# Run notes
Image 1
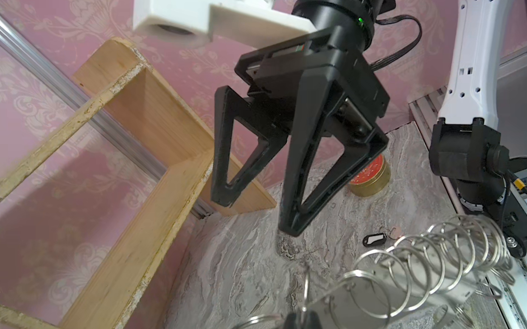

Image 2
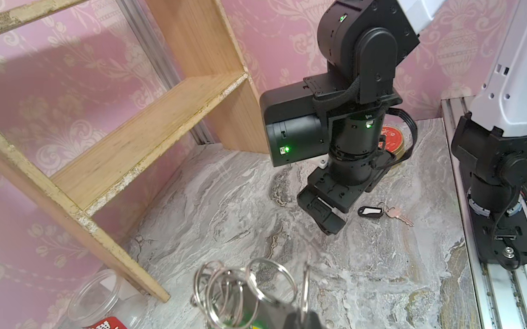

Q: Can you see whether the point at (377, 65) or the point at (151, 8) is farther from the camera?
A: the point at (151, 8)
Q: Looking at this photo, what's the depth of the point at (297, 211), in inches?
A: about 22.2 inches
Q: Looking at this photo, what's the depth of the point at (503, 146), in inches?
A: about 11.9 inches
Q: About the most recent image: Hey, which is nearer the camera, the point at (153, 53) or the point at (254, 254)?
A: the point at (254, 254)
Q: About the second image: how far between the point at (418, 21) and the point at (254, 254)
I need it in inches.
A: about 17.1 inches
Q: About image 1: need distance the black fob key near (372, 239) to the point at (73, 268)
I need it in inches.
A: about 25.0 inches
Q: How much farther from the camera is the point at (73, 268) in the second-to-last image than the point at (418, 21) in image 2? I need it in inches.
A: 18.1 inches
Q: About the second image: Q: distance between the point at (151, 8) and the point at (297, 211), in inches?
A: about 20.3 inches
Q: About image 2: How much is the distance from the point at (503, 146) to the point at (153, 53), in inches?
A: about 32.9 inches
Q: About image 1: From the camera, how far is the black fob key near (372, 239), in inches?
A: about 19.6 inches
